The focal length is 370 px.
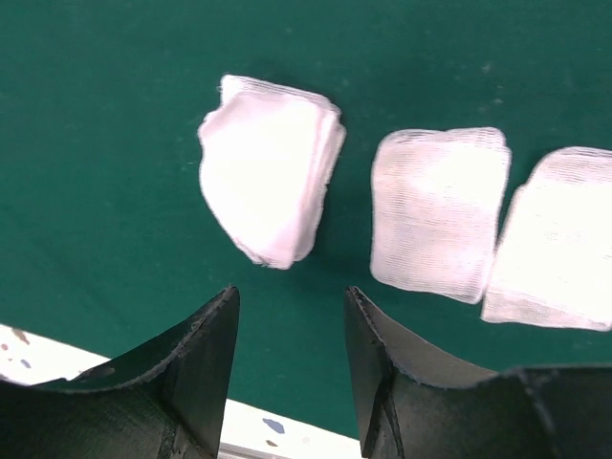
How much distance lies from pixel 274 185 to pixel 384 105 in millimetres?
57

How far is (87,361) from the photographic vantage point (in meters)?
0.264

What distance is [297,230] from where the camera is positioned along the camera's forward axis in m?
0.167

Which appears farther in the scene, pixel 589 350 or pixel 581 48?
pixel 589 350

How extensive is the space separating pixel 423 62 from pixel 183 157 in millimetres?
114

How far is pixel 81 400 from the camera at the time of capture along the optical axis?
1.74 inches

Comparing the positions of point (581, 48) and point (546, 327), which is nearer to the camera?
point (581, 48)

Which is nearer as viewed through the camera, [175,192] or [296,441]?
[175,192]

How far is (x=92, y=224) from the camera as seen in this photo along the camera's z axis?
0.692 ft

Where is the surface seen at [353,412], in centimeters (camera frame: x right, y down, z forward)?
(2.3, 10.0, 20.7)

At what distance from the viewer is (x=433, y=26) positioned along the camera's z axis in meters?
0.130

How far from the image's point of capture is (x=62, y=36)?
0.566ft

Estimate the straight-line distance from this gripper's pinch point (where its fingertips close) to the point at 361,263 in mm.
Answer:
40

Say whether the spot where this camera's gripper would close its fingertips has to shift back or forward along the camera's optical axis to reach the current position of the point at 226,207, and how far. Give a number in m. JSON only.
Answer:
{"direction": "forward", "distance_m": 0.025}

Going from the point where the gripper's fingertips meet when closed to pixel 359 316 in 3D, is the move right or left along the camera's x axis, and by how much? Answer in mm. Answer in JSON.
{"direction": "right", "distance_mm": 22}

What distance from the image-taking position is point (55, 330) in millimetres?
259

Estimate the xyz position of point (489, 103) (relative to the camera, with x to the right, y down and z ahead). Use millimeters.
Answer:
(64, -47, 133)

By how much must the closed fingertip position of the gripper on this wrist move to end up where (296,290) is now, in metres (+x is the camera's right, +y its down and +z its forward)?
(0.001, 0.004, 0.039)

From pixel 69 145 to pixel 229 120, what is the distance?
102mm

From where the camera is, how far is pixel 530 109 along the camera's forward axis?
0.428 feet

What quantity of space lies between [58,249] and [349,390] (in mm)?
193

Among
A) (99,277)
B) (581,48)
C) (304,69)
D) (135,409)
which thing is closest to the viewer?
(135,409)

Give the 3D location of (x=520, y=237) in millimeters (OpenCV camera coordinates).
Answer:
(83, 2, 146)

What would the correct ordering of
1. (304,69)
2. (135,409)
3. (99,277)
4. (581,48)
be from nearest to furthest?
(135,409)
(581,48)
(304,69)
(99,277)

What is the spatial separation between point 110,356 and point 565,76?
29.1 centimetres

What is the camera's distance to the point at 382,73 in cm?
14.0

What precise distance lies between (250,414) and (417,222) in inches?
6.53
